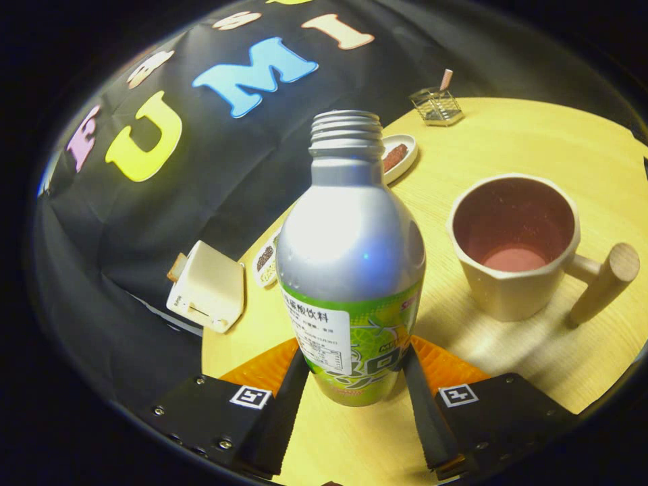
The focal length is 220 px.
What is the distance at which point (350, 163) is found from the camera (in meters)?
0.074

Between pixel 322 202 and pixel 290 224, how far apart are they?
0.015m

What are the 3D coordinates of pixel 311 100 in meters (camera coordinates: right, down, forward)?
(-0.061, -0.514, 0.558)

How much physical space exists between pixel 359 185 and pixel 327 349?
0.262ft

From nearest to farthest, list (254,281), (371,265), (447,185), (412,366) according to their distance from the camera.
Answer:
1. (371,265)
2. (412,366)
3. (447,185)
4. (254,281)

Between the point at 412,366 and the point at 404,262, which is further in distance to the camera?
the point at 412,366

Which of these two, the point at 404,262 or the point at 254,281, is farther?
the point at 254,281

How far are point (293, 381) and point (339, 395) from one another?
4.5cm

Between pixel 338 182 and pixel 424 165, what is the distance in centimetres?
34.5

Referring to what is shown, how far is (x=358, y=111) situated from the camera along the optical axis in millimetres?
70

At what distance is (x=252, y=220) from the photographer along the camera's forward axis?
0.682 metres

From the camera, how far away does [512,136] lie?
23.5 centimetres

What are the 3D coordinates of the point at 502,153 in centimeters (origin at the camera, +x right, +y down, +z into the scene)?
(27.0, -16.9, 23.4)

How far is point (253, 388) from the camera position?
0.234 feet

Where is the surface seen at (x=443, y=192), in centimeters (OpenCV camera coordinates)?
(16.6, -8.5, 27.2)

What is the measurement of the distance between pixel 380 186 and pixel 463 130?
44.3 centimetres

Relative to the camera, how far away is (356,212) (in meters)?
0.073

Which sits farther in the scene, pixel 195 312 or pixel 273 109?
pixel 273 109

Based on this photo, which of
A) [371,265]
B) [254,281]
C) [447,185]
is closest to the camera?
[371,265]

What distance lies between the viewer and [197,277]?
0.376 metres

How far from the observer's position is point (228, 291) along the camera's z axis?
424 millimetres

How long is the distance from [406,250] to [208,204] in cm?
68.4

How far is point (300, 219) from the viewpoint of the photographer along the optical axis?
80 millimetres
